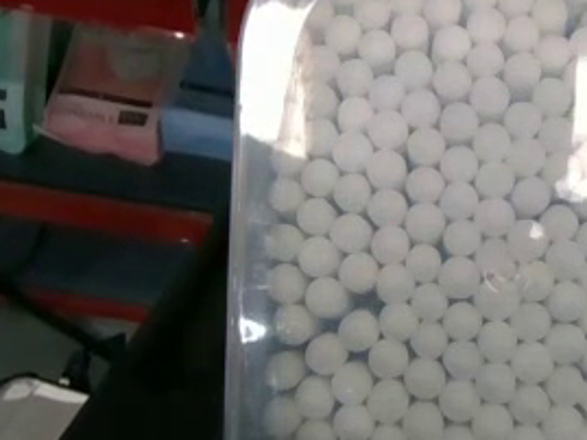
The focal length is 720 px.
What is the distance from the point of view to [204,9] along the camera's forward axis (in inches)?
14.04

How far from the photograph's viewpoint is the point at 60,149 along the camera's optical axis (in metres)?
0.761

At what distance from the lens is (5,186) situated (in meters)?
0.760

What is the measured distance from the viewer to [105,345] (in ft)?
3.804

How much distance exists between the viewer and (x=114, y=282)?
114.7 centimetres

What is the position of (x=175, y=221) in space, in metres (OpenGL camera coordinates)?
(-0.118, -0.002, -0.758)

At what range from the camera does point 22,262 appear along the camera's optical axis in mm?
1141

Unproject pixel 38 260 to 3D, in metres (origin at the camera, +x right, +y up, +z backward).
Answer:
(-0.384, -0.062, -1.170)

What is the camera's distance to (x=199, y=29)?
0.363 meters

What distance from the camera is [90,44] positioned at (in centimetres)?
76.5

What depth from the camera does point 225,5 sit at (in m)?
0.349
